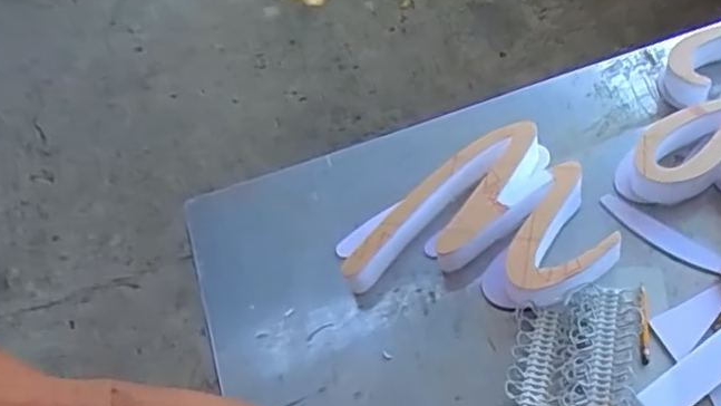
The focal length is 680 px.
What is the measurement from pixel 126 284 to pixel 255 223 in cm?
105.2

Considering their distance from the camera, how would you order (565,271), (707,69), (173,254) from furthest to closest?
(173,254)
(707,69)
(565,271)

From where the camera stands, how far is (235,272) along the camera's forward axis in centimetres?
81.6

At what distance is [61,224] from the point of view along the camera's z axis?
6.293 feet

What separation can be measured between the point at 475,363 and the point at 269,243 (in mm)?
288

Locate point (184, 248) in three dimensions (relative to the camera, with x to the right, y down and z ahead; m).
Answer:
(-0.424, 0.114, 1.804)

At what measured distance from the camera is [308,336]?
0.748 metres

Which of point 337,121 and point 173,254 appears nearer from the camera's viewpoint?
point 173,254

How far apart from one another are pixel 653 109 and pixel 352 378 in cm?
50.6

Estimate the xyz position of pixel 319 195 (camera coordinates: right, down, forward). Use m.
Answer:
(-0.046, -0.008, 0.845)

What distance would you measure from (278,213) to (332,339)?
0.185 meters

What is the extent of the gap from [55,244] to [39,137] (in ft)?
1.146

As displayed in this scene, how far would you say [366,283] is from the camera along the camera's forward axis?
76.9 centimetres

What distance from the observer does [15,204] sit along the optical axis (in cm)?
195.1

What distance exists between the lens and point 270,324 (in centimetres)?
76.9

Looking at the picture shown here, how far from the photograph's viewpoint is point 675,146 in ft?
2.523

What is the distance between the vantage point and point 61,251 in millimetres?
1859

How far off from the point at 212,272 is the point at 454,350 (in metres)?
0.299

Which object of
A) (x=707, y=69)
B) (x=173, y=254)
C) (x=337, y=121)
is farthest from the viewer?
(x=337, y=121)

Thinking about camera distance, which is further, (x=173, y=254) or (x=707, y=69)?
(x=173, y=254)

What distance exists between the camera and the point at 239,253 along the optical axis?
827 millimetres

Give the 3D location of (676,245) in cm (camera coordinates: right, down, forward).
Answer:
(35.1, 4.7, 71.2)
